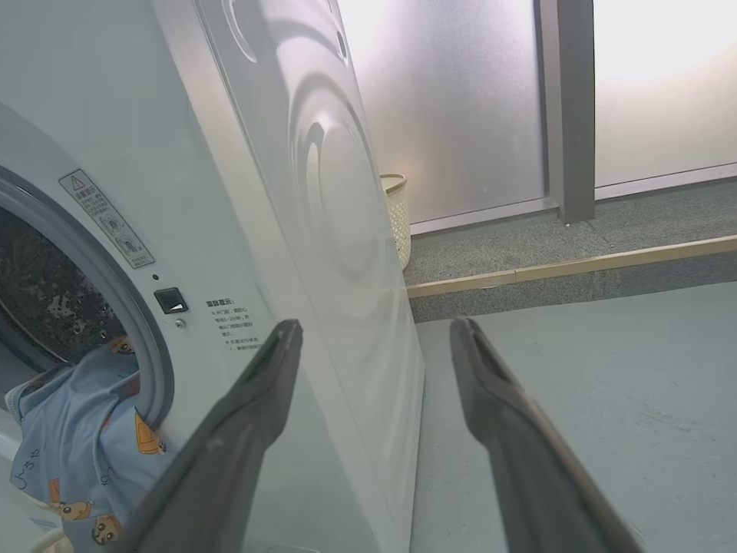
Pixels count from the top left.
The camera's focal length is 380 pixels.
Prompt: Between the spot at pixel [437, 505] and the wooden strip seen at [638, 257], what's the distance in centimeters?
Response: roughly 77.0 centimetres

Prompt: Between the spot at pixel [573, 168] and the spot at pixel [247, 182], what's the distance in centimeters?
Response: roughly 107.1 centimetres

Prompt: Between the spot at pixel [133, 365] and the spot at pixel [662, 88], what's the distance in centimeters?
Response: roughly 142.0 centimetres

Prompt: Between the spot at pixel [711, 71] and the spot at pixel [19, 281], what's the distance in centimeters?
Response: roughly 161.9 centimetres

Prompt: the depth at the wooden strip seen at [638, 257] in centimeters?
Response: roughly 92.5 centimetres

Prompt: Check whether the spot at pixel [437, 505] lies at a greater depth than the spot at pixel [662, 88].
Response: no

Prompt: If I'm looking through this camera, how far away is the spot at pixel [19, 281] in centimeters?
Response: roughly 52.0 centimetres

